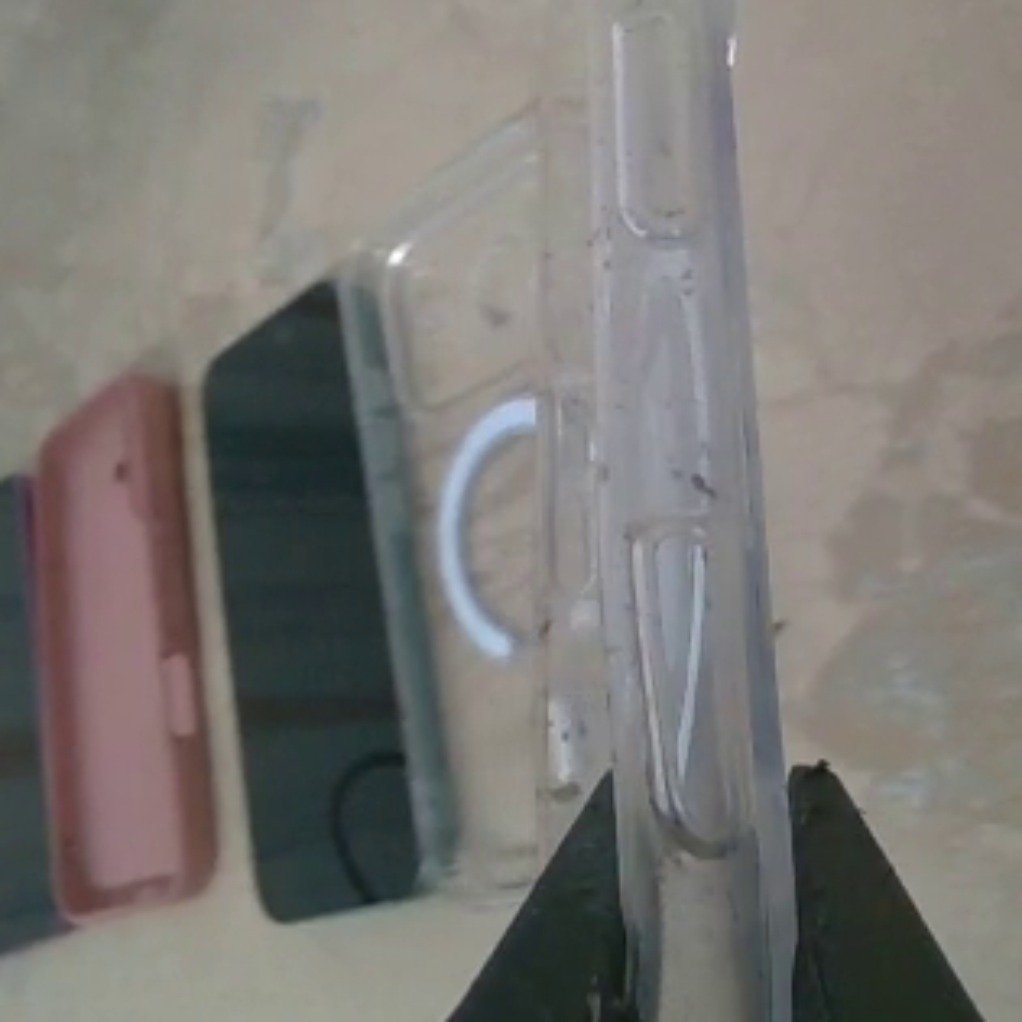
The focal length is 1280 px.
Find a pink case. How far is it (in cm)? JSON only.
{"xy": [124, 731], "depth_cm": 36.7}
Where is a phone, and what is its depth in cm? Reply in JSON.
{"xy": [306, 621], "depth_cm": 30.8}
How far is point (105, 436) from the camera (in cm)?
38.9
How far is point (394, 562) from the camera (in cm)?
28.7
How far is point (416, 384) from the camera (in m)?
0.300
